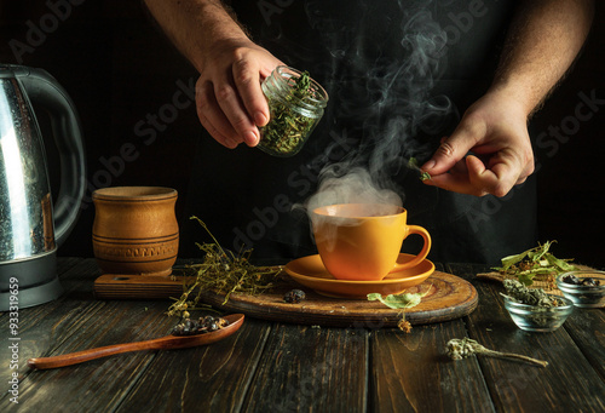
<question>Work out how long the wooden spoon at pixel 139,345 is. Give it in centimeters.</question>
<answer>19.1 centimeters, roughly.</answer>
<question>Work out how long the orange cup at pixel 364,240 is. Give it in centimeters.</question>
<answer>11.7 centimeters, roughly.</answer>
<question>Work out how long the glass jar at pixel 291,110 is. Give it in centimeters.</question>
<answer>8.6 centimeters, roughly.</answer>
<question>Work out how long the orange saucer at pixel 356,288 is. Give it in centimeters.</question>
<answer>14.1 centimeters, roughly.</answer>
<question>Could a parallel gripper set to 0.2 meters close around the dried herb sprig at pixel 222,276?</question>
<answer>yes</answer>
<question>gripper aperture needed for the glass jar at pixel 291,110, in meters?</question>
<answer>roughly 0.053 meters</answer>
